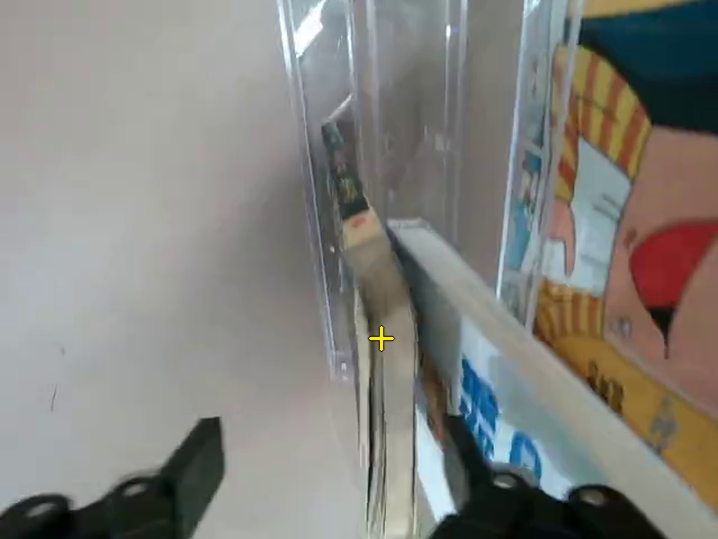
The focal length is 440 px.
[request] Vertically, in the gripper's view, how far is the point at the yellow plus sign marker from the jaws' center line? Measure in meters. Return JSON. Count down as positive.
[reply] {"down_m": -0.032}
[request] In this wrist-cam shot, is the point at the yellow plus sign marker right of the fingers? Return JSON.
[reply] {"result": true}
